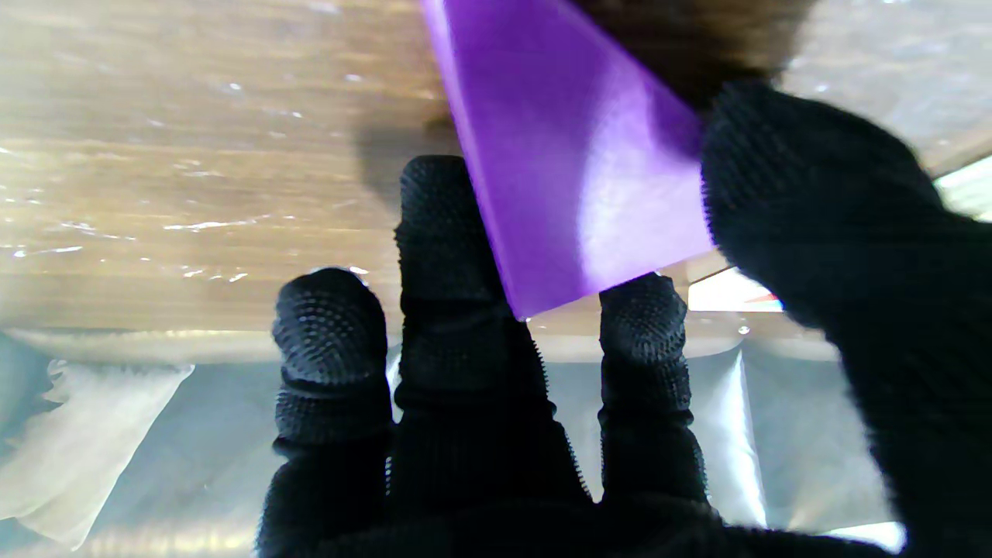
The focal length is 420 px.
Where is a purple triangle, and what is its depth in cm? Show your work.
Position in the image: (576, 130)
Edges: (466, 161), (678, 99)
Size in the image = sqrt((678 - 466)**2 + (161 - 99)**2) = 221 px
Real size ~ 3.6 cm
Distance from the camera = focal length * real size / size in the image = 420 * 3.6 / 221 = 6.8 cm
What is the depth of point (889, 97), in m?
0.067
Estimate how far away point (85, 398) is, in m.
0.436
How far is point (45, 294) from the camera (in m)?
0.226
